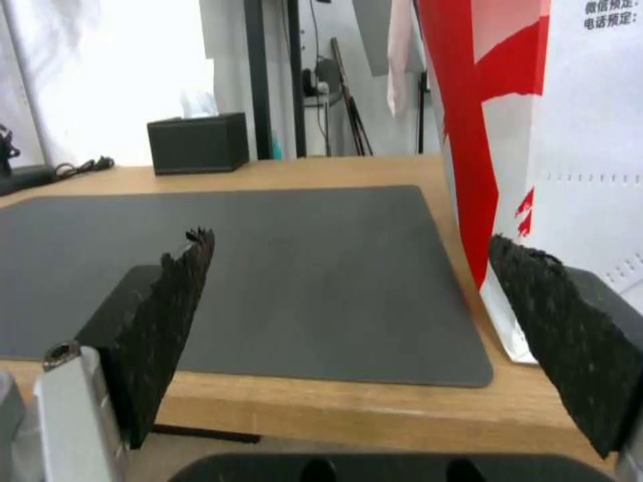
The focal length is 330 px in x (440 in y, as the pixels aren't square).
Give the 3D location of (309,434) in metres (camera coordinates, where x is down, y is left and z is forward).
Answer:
(0.103, 0.010, 0.228)

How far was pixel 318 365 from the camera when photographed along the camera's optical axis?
0.246 meters

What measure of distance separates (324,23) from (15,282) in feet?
9.334

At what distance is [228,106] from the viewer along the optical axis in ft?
3.165

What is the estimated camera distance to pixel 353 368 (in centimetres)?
24.1

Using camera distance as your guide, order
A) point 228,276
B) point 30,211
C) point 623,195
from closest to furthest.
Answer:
point 623,195, point 228,276, point 30,211

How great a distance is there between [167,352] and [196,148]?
29.01 inches

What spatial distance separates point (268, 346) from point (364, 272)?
128 mm

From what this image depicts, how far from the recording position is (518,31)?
19.2 cm

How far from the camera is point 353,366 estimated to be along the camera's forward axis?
24.3 cm

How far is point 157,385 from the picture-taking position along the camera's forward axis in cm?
8.7

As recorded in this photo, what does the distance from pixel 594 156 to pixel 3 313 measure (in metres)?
0.517

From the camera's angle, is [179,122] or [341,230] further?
[179,122]

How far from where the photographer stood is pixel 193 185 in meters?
0.691

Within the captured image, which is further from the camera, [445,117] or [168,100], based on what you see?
[168,100]

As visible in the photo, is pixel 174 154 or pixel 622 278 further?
pixel 174 154

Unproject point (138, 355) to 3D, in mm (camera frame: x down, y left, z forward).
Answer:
(21, 46, 80)

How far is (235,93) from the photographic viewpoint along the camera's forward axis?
100.0 centimetres

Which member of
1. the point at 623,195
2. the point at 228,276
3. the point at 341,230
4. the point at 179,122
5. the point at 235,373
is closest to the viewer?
the point at 623,195

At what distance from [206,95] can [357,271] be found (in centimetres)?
59.8

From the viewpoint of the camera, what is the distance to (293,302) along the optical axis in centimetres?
31.5

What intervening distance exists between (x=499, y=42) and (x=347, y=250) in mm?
234

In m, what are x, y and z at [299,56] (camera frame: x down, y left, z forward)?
(-0.617, 0.109, 1.461)
